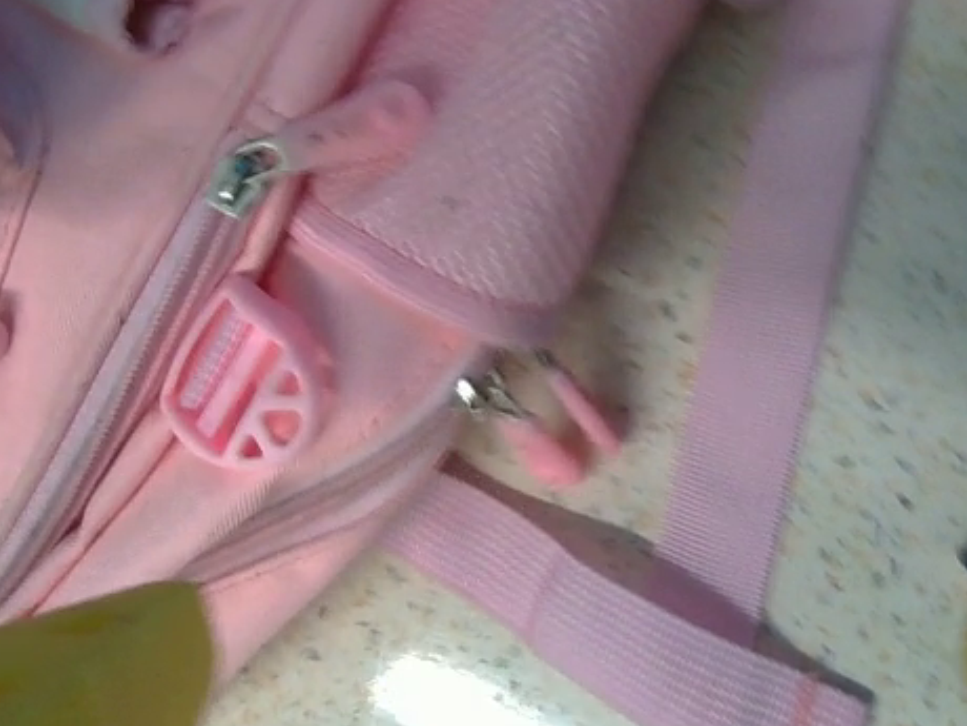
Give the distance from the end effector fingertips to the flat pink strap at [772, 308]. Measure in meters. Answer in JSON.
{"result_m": 0.103}
